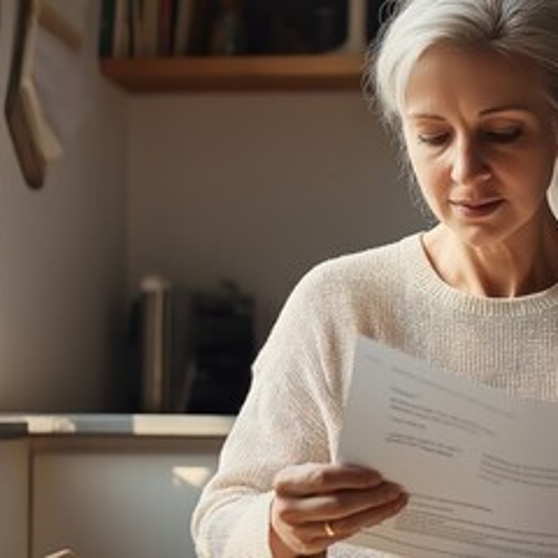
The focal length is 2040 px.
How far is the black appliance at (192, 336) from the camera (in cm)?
333.4
